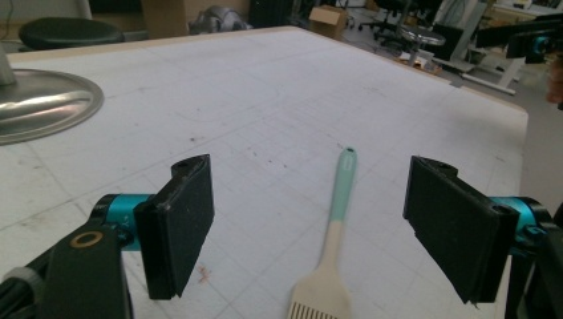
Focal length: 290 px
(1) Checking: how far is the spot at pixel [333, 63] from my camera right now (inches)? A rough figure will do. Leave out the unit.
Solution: 21
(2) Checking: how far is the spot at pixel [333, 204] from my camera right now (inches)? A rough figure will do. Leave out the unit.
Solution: 9
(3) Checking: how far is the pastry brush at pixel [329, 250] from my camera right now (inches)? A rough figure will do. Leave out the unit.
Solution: 8
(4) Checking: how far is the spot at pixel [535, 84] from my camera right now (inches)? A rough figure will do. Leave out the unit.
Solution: 124
